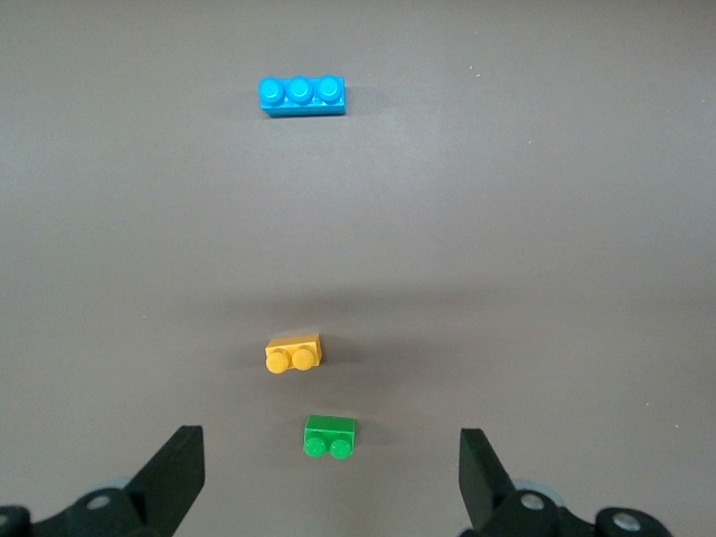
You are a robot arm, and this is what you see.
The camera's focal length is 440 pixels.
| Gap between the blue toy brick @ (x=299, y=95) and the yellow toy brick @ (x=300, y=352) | 26.3 centimetres |
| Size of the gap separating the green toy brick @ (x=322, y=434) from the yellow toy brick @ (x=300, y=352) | 7.5 centimetres |
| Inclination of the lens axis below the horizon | 81 deg |
